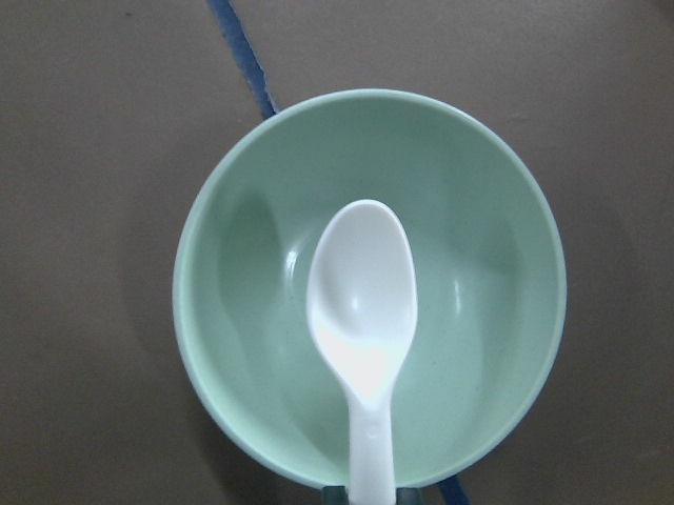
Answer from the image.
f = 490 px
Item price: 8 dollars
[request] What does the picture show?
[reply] A white spoon is held over an empty pale green bowl on a brownish-grey surface with a blue strip.
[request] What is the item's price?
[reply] 8 dollars
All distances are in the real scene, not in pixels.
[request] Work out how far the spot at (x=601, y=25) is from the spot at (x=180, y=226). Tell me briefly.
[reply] Just about 22.4 centimetres.
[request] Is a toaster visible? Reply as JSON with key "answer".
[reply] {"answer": "no"}
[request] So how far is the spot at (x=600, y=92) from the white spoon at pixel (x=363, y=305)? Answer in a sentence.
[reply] It's about 16.7 centimetres.
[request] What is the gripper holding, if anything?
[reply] The gripper is holding a white spoon by its handle.
